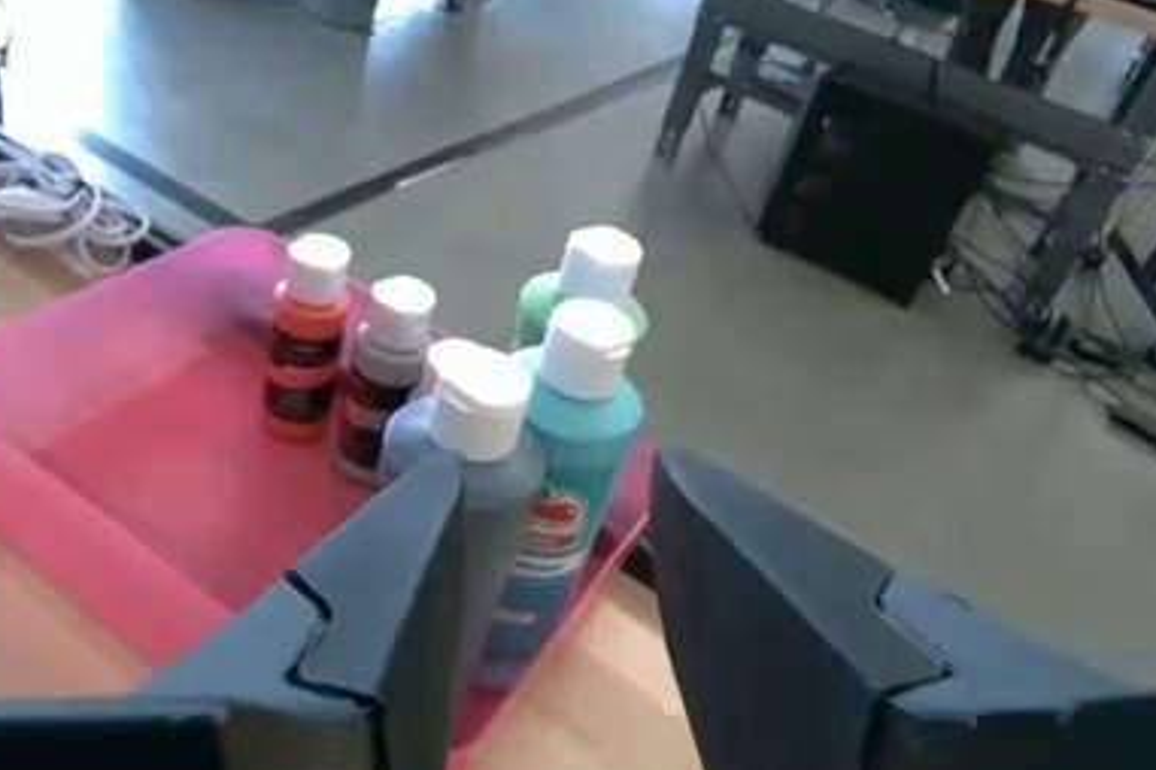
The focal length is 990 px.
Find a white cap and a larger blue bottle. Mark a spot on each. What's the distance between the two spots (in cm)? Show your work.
White cap: pixel (590, 328), depth ≈ 31.3 cm
Larger blue bottle: pixel (584, 416), depth ≈ 31.7 cm
Offset across the image ≈ 2.8 cm
Depth offset = 31.7 - 31.3 = 0.4 cm
Straight-line distance = √(offset across the image² + depth offset²) = √(2.8² + 0.4²) = 2.8 cm
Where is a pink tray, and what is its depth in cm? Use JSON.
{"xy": [122, 474], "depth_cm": 43.7}
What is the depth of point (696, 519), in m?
0.093
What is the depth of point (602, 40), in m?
3.892
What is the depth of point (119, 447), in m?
0.450
